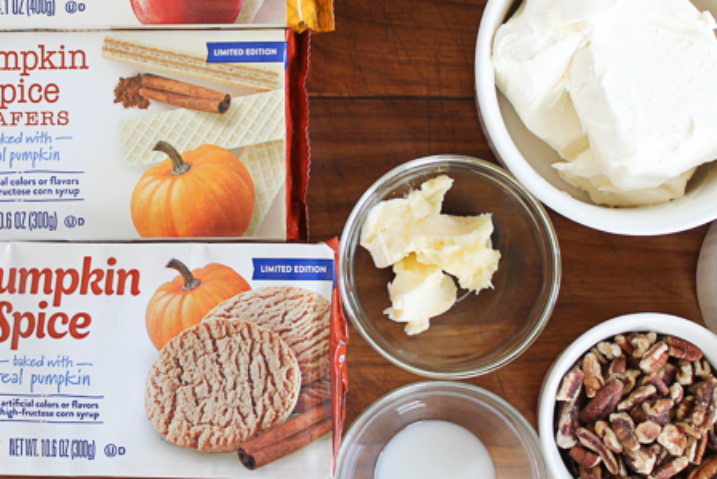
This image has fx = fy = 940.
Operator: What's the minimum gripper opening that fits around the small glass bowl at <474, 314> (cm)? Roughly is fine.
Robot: about 10 cm
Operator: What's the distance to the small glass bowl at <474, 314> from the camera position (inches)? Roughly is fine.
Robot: about 17 in
